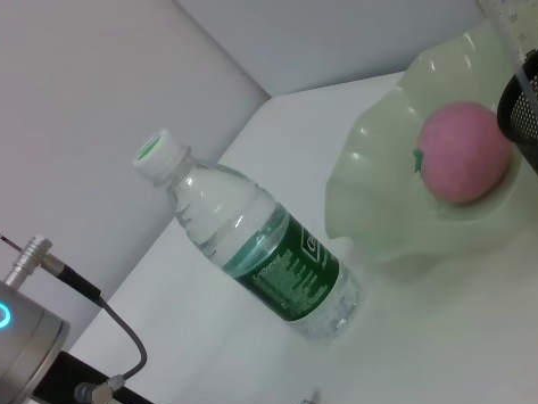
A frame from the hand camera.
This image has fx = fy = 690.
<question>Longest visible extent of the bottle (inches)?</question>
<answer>7.1 in</answer>
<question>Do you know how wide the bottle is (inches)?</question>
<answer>2.3 in</answer>
